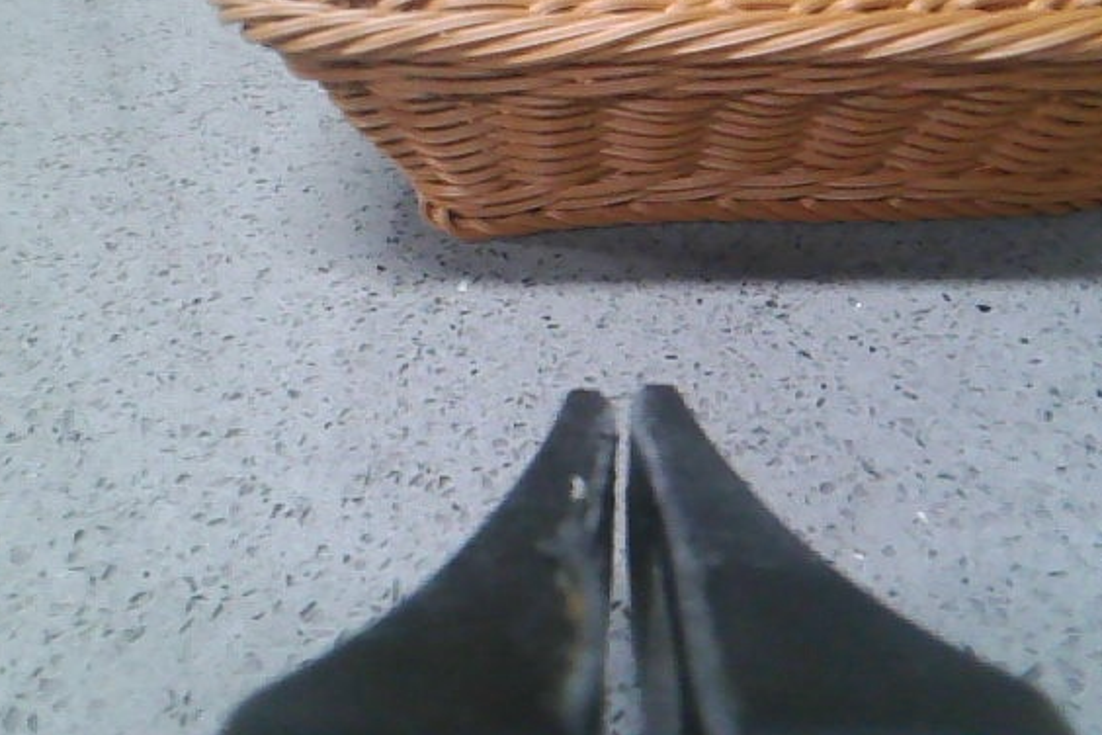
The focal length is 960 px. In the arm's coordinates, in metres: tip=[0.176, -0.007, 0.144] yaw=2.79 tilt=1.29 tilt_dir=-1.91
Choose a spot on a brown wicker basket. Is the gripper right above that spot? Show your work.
Brown wicker basket: pixel (772, 90)
Where the gripper would land: (606, 681)
Error right in the picture ≈ 0.030 m
Error up in the picture ≈ 0.090 m
Picture right, in the arm's axes = (cos(yaw), sin(yaw)) = (cos(2.79), sin(2.79)) = (-0.939, 0.344)
Picture up, in the arm's axes = (-sin(yaw), cos(yaw)) = (-0.344, -0.939)
Move = error right × picture right + error up × picture up = 0.030 × (-0.939, 0.344) + 0.090 × (-0.344, -0.939) = (-0.059, -0.074) m
Goal = tip + move = (0.176, -0.007) + (-0.059, -0.074) = (0.117, -0.081) m
Distance to move = √((-0.059)² + (-0.074)²) = 0.095 m
Lined up (within 0.02 m)? 0.095 ≥ 0.02, so no
